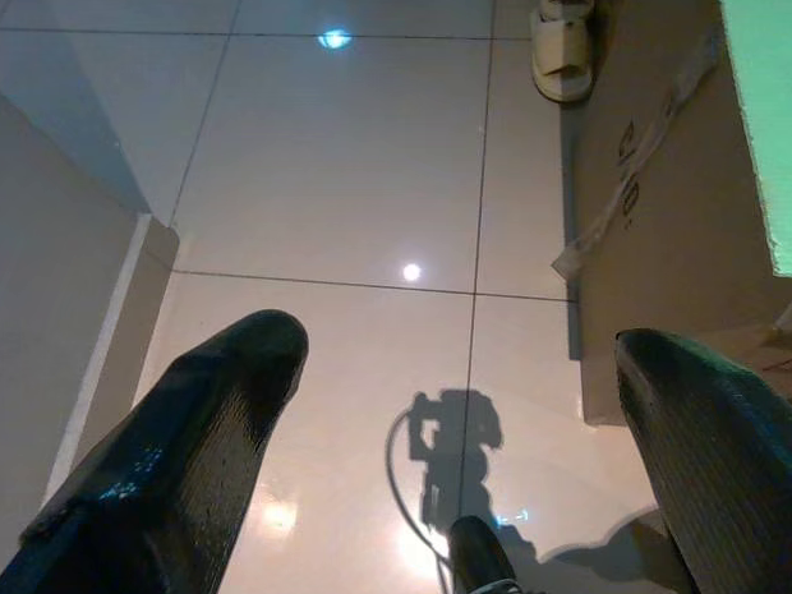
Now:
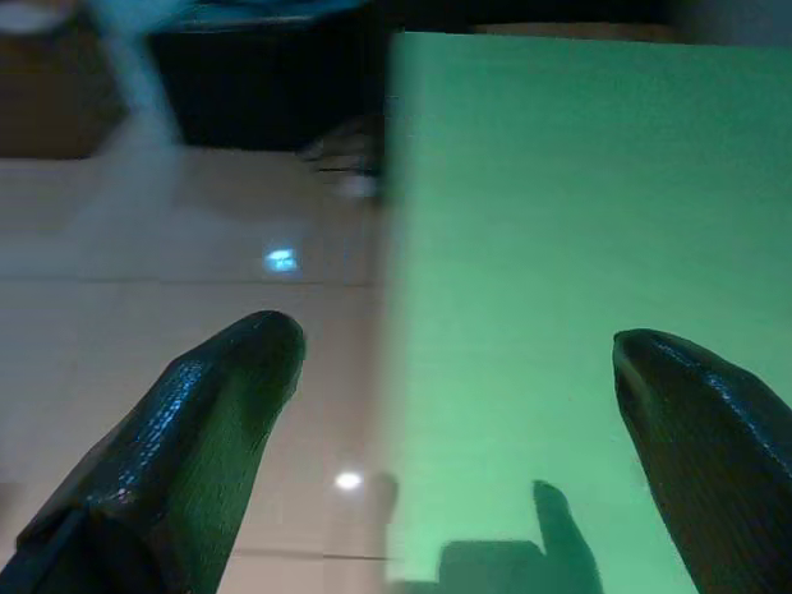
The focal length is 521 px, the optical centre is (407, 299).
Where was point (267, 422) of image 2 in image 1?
on the gripper
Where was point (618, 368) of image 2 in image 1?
on the gripper
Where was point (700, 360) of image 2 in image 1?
on the gripper
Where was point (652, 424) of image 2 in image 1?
on the gripper
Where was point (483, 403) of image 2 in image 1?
out of view
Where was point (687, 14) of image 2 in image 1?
out of view
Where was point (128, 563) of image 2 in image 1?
on the gripper
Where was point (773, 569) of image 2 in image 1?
on the gripper
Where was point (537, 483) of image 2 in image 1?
out of view
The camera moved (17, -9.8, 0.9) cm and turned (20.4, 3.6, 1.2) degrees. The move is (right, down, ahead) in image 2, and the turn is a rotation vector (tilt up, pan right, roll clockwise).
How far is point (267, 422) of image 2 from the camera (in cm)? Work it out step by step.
Same point in image 1: it moves with the camera, so can't triangulate
Estimated depth ~ 9.2 cm
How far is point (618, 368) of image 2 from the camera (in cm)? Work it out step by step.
Same point in image 1: it moves with the camera, so can't triangulate
Estimated depth ~ 10.2 cm
